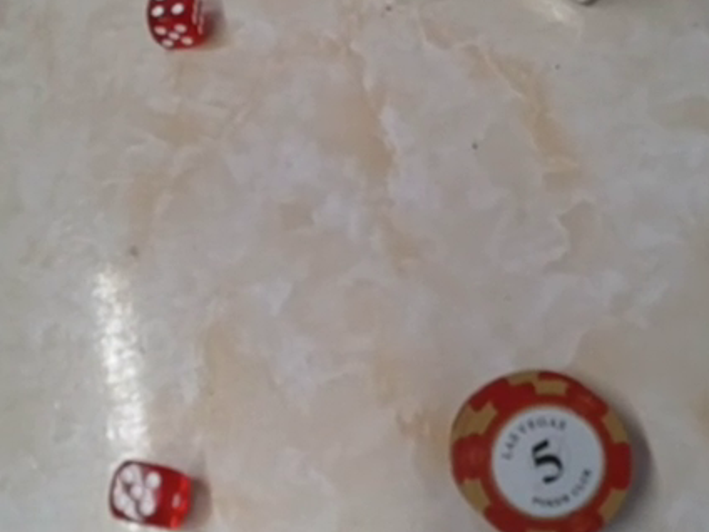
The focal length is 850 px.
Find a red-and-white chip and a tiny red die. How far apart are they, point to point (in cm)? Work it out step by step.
Red-and-white chip: pixel (542, 464), depth ~ 19.4 cm
Tiny red die: pixel (149, 492), depth ~ 20.6 cm
Gap across the image ~ 9.6 cm
Depth gap = 20.6 - 19.4 = 1.2 cm
Distance = sqrt(gap across the image**2 + depth gap**2) = sqrt(9.6**2 + 1.2**2) = 9.7 cm
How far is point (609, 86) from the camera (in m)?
0.25
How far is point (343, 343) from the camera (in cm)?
23.0
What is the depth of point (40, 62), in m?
0.29
